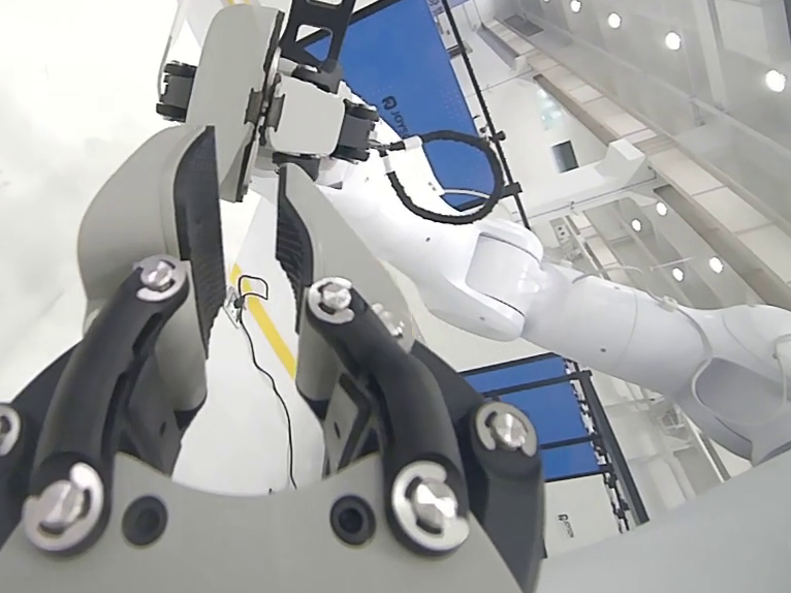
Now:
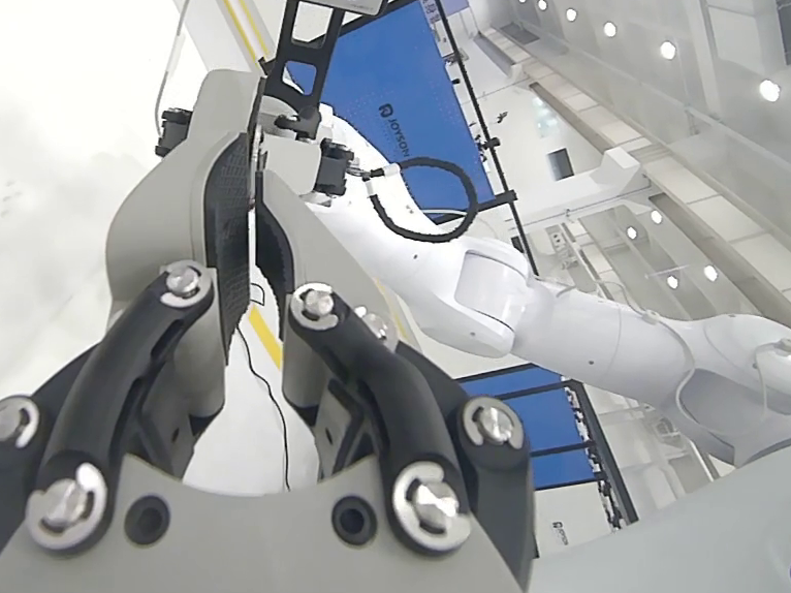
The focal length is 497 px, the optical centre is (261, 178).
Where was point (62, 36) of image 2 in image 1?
[54, 22]
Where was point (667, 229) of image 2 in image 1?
[672, 221]
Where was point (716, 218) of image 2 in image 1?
[721, 210]
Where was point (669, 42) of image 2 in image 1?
[674, 33]
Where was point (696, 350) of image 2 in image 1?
[714, 339]
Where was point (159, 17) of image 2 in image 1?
[156, 5]
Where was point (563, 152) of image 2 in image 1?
[567, 144]
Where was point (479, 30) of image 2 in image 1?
[482, 22]
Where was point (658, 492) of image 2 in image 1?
[663, 485]
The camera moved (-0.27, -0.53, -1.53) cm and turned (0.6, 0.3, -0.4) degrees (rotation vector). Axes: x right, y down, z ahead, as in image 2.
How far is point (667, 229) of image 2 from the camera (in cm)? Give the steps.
Same point in image 1: (672, 221)
Lens distortion: too large to triangulate
Depth by eye ≈ 513.4 cm
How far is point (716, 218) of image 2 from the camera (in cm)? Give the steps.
Same point in image 1: (721, 210)
Lens distortion: too large to triangulate
Depth by eye ≈ 454.3 cm
